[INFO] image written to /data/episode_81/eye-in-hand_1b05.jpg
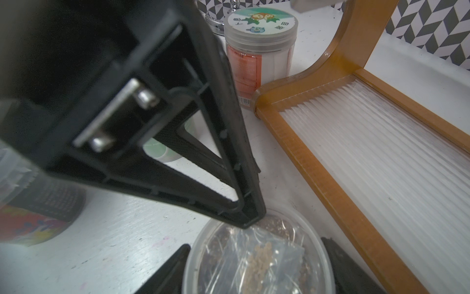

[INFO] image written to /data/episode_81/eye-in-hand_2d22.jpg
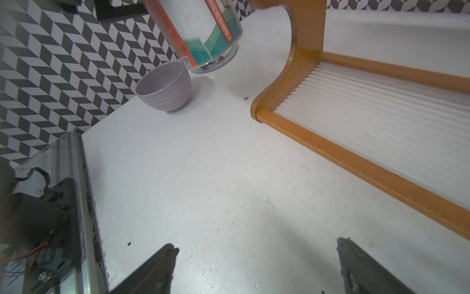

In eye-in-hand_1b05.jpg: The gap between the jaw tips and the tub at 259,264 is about 9 mm.
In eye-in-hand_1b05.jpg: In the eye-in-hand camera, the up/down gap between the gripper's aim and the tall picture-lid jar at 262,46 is 104 mm up.
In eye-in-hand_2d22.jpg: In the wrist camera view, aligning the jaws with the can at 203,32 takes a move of 49 mm left and 117 mm up.
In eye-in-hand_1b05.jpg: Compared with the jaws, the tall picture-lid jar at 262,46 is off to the right.
